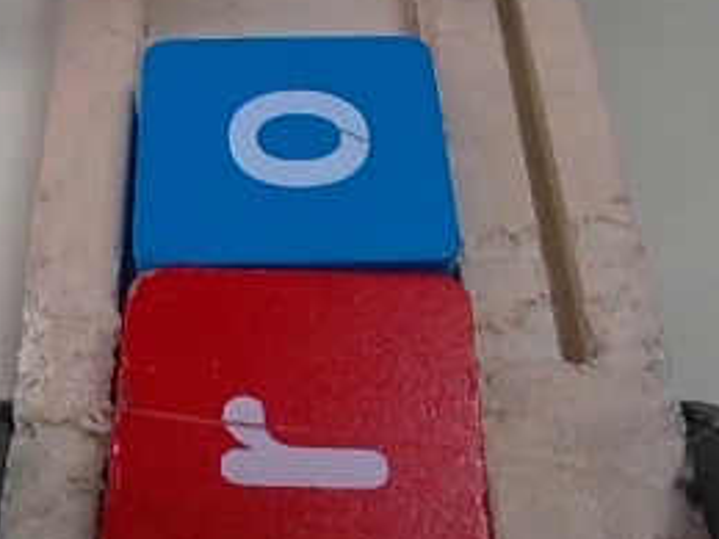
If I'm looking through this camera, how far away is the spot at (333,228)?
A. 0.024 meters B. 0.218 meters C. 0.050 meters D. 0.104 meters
D
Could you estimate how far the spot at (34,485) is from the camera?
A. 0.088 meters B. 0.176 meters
A
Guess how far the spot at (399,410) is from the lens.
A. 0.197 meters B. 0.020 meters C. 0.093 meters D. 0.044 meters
C
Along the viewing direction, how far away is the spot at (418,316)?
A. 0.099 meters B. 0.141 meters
A
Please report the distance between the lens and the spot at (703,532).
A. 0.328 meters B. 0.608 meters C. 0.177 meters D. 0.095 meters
D
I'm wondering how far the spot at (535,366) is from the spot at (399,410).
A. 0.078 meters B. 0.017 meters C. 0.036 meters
B
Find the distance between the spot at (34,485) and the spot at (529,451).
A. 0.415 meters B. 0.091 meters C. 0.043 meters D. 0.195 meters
C
